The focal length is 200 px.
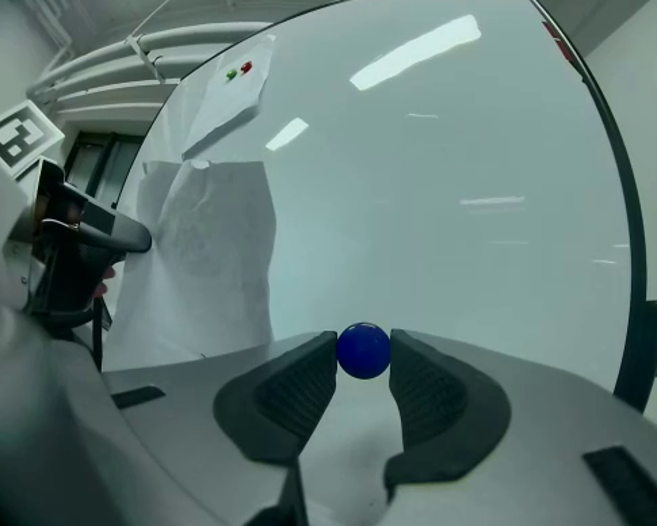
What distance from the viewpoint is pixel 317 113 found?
0.660 ft

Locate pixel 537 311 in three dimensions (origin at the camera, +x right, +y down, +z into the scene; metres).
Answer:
(0.138, 0.040, 0.097)

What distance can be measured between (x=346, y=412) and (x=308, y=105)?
31.9 centimetres

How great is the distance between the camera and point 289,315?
0.178 m

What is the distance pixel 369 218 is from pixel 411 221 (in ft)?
0.110

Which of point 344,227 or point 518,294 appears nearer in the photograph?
point 518,294

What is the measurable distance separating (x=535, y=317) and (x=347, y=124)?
238 millimetres

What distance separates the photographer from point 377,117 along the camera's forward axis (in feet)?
0.547

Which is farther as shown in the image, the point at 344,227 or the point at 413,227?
the point at 344,227

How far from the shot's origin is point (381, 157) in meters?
0.160

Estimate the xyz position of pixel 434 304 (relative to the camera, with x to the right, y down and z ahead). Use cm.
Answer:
(7.1, 3.0, 12.8)

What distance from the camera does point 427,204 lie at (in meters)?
0.139

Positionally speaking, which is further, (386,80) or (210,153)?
(210,153)

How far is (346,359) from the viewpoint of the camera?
0.344ft

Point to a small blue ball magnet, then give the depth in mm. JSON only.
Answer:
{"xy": [365, 351], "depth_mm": 103}

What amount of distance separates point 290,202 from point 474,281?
0.569 feet

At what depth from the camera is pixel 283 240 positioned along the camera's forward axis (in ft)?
0.628

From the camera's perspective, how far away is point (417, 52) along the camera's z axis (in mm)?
154
